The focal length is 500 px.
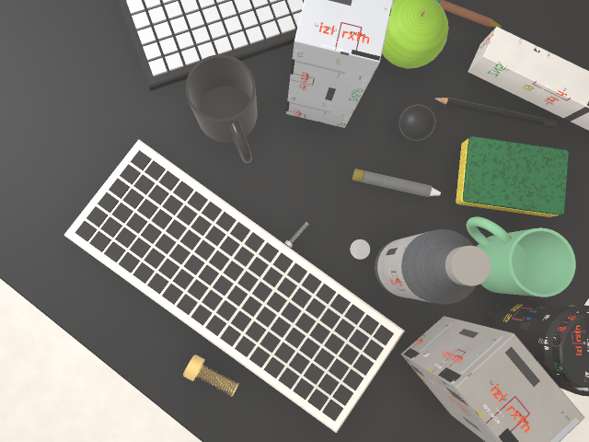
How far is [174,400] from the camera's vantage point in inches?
21.10

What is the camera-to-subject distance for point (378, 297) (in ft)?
1.832

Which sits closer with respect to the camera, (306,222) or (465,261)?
(465,261)

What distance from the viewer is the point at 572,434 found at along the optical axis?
138.6 cm

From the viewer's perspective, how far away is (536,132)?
588 mm

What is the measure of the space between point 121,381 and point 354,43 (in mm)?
1213

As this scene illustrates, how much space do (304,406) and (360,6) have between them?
39.0 cm

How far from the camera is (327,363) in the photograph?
53.1 cm

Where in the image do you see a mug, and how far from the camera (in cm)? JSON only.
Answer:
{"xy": [224, 98], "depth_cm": 56.8}

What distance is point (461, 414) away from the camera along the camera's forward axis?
1.554 feet

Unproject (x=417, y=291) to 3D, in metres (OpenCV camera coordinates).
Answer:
(0.105, 0.060, 0.428)

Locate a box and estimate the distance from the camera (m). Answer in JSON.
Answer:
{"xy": [335, 57], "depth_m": 0.404}

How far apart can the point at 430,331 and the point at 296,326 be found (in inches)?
5.78

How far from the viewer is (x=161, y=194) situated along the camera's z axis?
1.773 feet

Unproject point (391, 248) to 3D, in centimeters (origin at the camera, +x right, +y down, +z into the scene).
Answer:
(9.9, 2.8, 51.2)

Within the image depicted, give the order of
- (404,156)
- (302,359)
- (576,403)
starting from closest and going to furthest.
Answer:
(302,359) → (404,156) → (576,403)

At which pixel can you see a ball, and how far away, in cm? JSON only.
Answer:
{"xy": [417, 122], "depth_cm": 54.2}

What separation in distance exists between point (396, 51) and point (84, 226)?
1.253 feet

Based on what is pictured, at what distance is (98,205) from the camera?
539 millimetres

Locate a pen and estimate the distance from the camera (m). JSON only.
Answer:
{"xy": [468, 14], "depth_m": 0.589}

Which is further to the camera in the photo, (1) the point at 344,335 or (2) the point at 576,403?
(2) the point at 576,403
